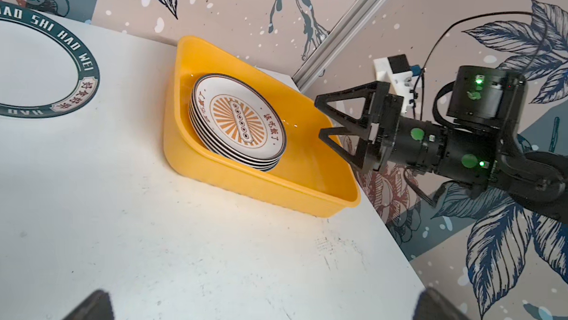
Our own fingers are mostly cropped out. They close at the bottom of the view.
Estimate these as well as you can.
**Question:** Does the end effector need a leftward or rightward shift to align with the yellow plastic bin near x=321, y=195?
**Answer:** right

**Question:** How far to go forward till I'm level with the yellow plastic bin near x=321, y=195? No need to be exact. Don't use digits.
**Answer:** thirty-one centimetres

